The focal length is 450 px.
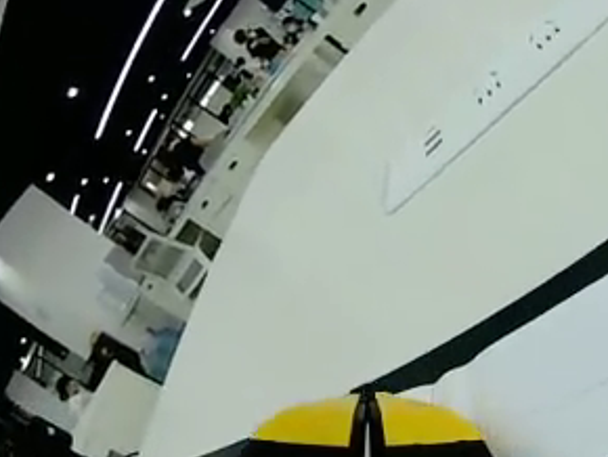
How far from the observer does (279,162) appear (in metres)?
0.69

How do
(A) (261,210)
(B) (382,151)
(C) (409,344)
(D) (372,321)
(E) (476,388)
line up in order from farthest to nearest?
(A) (261,210), (B) (382,151), (D) (372,321), (C) (409,344), (E) (476,388)

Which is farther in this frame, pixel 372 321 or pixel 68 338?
pixel 68 338

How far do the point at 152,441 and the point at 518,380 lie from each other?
453 mm

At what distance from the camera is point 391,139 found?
30.3 cm

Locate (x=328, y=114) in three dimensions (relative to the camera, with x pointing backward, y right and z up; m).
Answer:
(-0.580, 0.031, 0.153)

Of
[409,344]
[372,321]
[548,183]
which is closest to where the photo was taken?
[548,183]

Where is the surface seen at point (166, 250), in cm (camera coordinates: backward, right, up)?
(-311.0, -99.7, -16.4)

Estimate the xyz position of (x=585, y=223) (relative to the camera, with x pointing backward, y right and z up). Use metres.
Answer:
(-0.110, 0.081, 0.001)

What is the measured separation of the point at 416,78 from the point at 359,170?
0.301ft

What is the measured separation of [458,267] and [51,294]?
4519 mm

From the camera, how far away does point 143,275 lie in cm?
333.0

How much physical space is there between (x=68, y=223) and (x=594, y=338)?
5.06m

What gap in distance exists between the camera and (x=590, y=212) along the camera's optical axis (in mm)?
110

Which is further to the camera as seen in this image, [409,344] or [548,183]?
[409,344]

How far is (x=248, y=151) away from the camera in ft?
8.23

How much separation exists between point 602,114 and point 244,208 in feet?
2.17

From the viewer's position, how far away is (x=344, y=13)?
1.94 m

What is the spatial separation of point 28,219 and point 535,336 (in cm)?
513.7

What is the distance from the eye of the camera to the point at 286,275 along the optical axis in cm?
33.4

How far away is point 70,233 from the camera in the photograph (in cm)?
432.4

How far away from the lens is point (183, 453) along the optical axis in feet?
1.04
